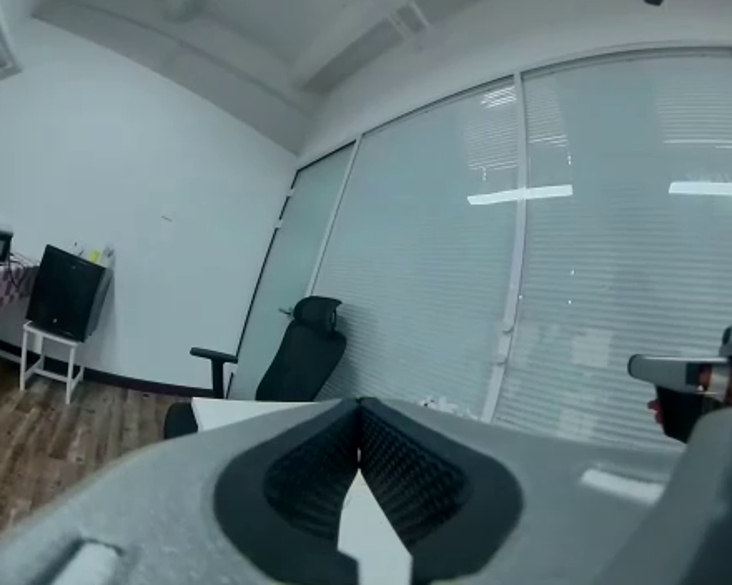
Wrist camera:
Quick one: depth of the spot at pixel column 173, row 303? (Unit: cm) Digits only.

174.3

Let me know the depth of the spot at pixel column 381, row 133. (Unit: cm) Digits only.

148.1

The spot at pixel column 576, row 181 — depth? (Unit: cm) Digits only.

65.3

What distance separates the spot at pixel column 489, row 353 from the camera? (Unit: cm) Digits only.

74.0

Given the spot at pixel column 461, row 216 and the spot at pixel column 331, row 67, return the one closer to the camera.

spot at pixel column 461, row 216

